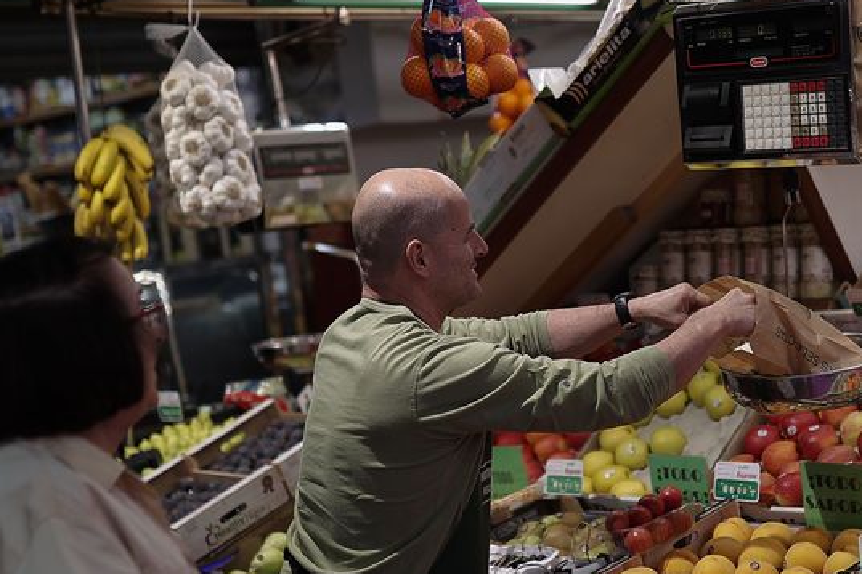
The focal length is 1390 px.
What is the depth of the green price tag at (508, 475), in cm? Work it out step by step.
Endpoints: (498, 444), (498, 499)
Physical span ≈ 16.9 cm
Apparent span = 499 - 444 = 55 px
Depth = focal length * physical span / apparent span = 1390 * 16.9 / 55 = 427.1 cm
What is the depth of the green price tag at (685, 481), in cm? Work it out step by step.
Endpoints: (649, 479), (712, 479)
Physical span ≈ 16.9 cm
Apparent span = 712 - 649 = 63 px
Depth = focal length * physical span / apparent span = 1390 * 16.9 / 63 = 372.9 cm
